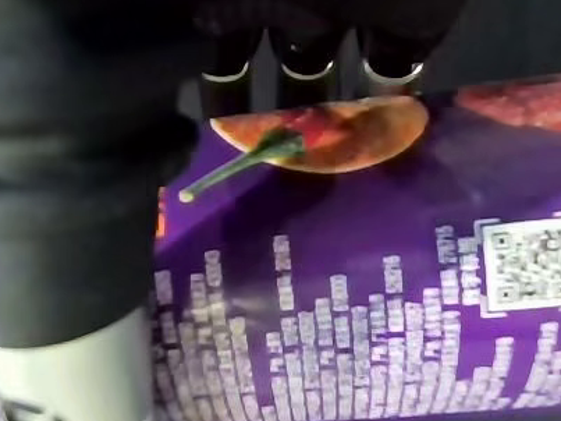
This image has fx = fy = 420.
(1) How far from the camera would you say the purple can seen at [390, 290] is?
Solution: Around 82 mm.
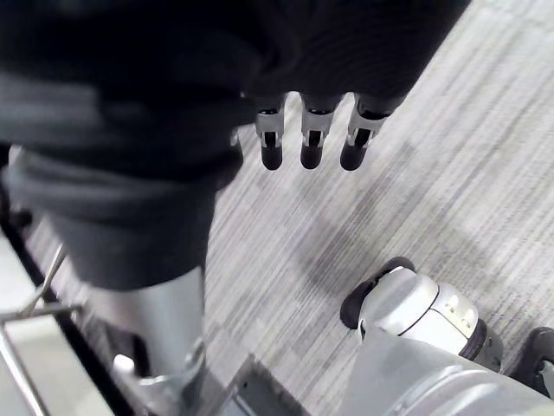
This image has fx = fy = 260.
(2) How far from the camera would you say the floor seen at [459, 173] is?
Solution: Around 542 mm.
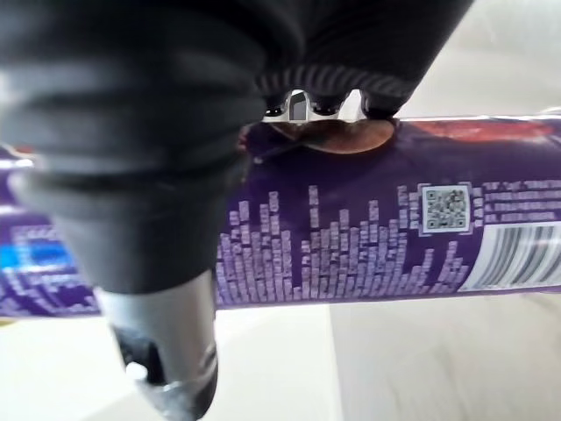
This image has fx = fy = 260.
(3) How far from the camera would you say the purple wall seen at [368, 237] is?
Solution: Around 109 mm.
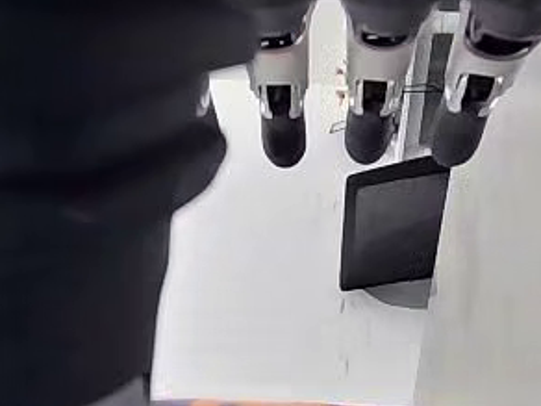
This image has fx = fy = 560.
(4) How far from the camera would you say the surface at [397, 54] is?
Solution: Around 166 mm.
